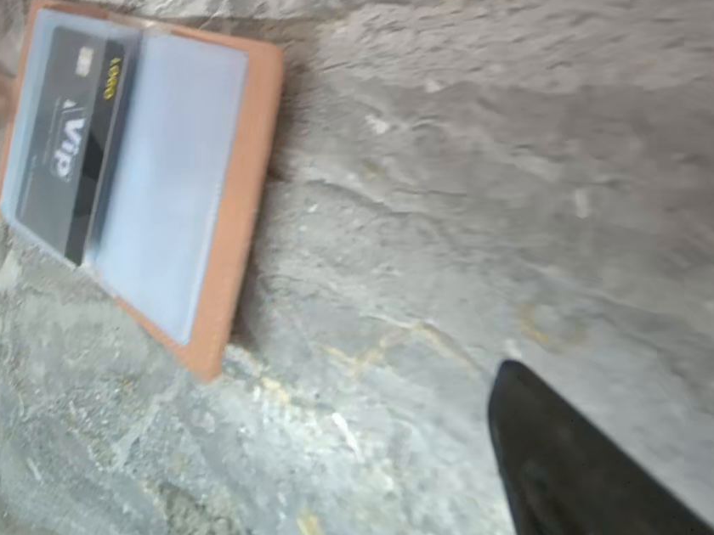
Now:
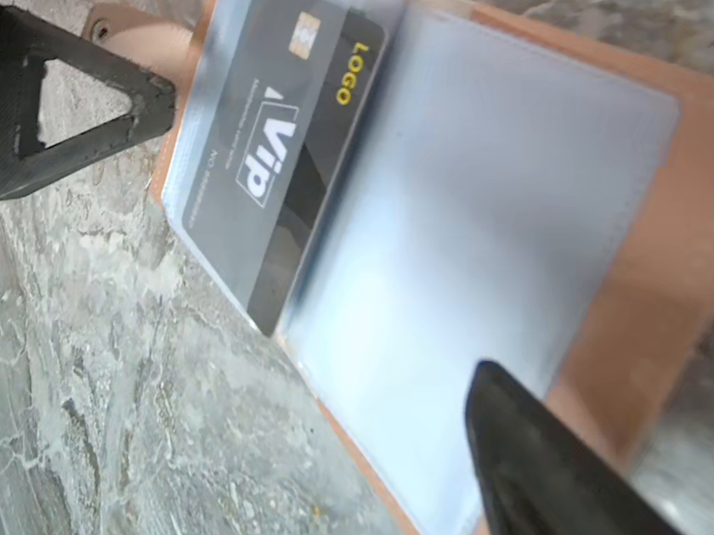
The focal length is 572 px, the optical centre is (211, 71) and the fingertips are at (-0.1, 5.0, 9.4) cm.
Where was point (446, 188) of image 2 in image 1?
[166, 132]
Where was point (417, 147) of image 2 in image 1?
[151, 112]
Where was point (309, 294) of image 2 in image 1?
[104, 229]
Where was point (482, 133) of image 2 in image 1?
[179, 96]
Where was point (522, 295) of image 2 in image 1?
[203, 175]
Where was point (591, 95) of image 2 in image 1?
[220, 61]
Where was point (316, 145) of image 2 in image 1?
[96, 129]
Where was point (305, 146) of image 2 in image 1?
[90, 132]
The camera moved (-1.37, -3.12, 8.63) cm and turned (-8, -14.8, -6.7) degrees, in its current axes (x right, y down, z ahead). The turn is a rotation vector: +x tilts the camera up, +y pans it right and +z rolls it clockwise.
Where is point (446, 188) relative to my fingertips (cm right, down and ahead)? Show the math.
Match in image 1: (166, 132)
Lens distortion: small
With the camera's turn undone = (166, 132) rotated by (8, 14.8, 6.7) degrees = (313, 55)
Disparity in x = 313 - 446 = -133 px
Pixels from centre = 313 - 211 = 102 px
Depth = (focal length * move right - pixels from centre * move ahead) / disparity = (572 * (-1.37) - 102 * 8.63) / (-133) = (-783.64 - 880.26) / (-133) = -1663.9 / (-133) = 12.5 cm
Right of the camera ~ 5.2 cm
Down from the camera ~ 2.4 cm
Offset = (right, down, depth) - fingertips = (5.2, 2.4, 12.5) - (-0.1, 5.0, 9.4) = (5.3, -2.6, 3.1) cm
Would closing now pinch that exact spot? no
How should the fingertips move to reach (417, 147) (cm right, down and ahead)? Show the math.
Match in image 1: (151, 112)
Lens distortion: small
With the camera's turn undone = (151, 112) rotated by (8, 14.8, 6.7) degrees = (300, 33)
Disparity in x = 300 - 417 = -117 px
Pixels from centre = 300 - 211 = 89 px
Depth = (focal length * move right - pixels from centre * move ahead) / disparity = (572 * (-1.37) - 89 * 8.63) / (-117) = (-783.64 - 768.07) / (-117) = -1551.71 / (-117) = 13.3 cm
Right of the camera = (x - centre x) * depth / focal length = (417 - 211) * 13.3 / 572 = 4.8 cm
Down from the camera = (y - centre y) * depth / focal length = (147 - 71) * 13.3 / 572 = 1.8 cm
Offset = (right, down, depth) - fingertips = (4.8, 1.8, 13.3) - (-0.1, 5.0, 9.4) = (4.9, -3.2, 3.9) cm
Would closing now pinch that exact spot? no
